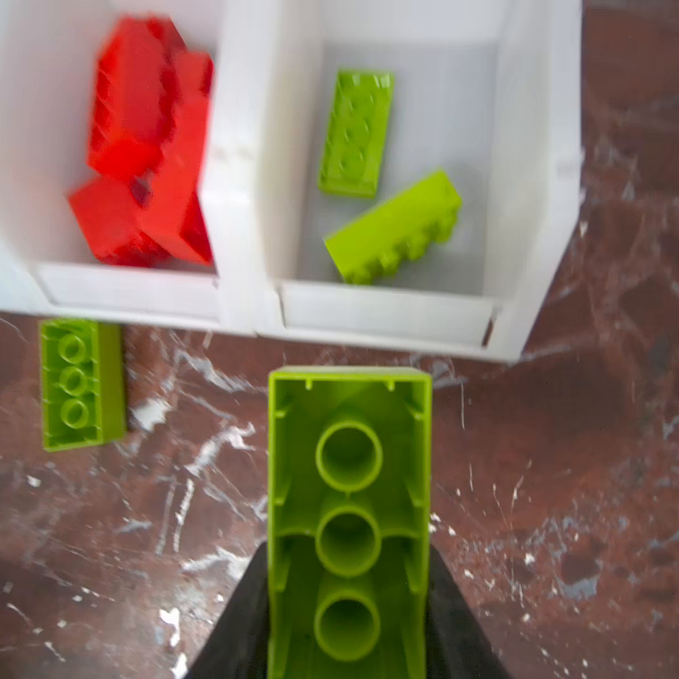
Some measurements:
Looking from the bottom of the picture upward, is the green lego at (81, 345) seen earlier than the red lego at (104, 203)? Answer: yes
Moving a pointer leftward across the image, is the green brick at (361, 95) reached after the red lego at (104, 203)? Answer: no
If motion from the green brick at (361, 95)'s position to the green lego at (81, 345)'s position continued one more equal step, would it end up to the left or right of the green lego at (81, 345)? Answer: left
